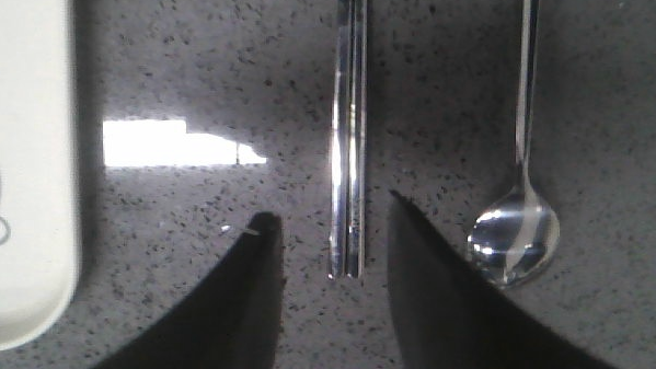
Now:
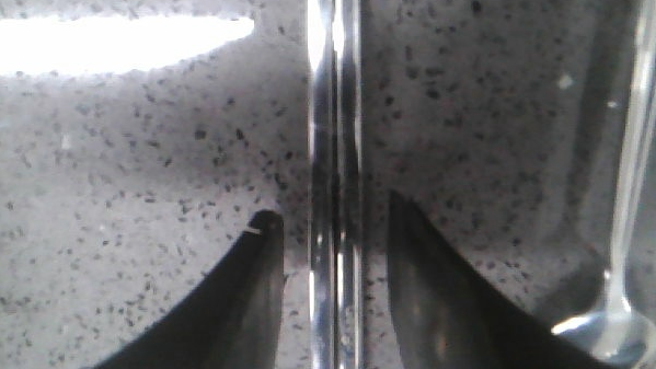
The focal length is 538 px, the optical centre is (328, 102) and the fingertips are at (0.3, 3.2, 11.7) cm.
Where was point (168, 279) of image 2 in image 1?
[236, 185]
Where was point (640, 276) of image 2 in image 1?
[544, 187]
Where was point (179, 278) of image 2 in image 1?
[244, 183]
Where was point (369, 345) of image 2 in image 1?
[368, 239]
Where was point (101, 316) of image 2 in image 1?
[188, 214]
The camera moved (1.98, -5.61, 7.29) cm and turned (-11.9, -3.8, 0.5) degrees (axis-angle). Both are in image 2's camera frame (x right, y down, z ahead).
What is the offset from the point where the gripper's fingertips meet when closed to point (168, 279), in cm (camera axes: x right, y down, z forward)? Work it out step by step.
In image 1: (236, 185)
Lens distortion: small
Corrected for the turn = (236, 185) rotated by (11.9, 3.8, -0.5) degrees = (273, 73)
Shift in y = 73 - 279 = -206 px
Pixels from centre = 73 - 102 = -29 px
Depth = (focal length * move down - pixels from centre * move ahead) / shift = (538 * (-5.61) - (-29) * 7.29) / (-206) = (-3018.18 - (-211.41)) / (-206) = -2806.77 / (-206) = 13.6 cm
Right of the camera = (x - centre x) * depth / focal length = (168 - 328) * 13.6 / 538 = -4.0 cm
Down from the camera = (y - centre y) * depth / focal length = (279 - 102) * 13.6 / 538 = 4.5 cm
From the fingertips = (right, down, depth) - fingertips = (-4.0, 4.5, 13.6) - (0.3, 3.2, 11.7) = (-4.3, 1.3, 1.9) cm
Between the fingers? maybe
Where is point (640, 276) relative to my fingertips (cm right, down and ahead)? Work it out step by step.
In image 1: (544, 187)
Lens distortion: small
Corrected for the turn = (544, 187) rotated by (11.9, 3.8, -0.5) degrees = (584, 73)
Shift in y = 73 - 276 = -203 px
Pixels from centre = 73 - 102 = -29 px
Depth = (focal length * move down - pixels from centre * move ahead) / shift = (538 * (-5.61) - (-29) * 7.29) / (-203) = (-3018.18 - (-211.41)) / (-203) = -2806.77 / (-203) = 13.8 cm
Right of the camera = (x - centre x) * depth / focal length = (640 - 328) * 13.8 / 538 = 8.0 cm
Down from the camera = (y - centre y) * depth / focal length = (276 - 102) * 13.8 / 538 = 4.5 cm
From the fingertips = (right, down, depth) - fingertips = (8.0, 4.5, 13.8) - (0.3, 3.2, 11.7) = (7.7, 1.3, 2.1) cm
Between the fingers? no
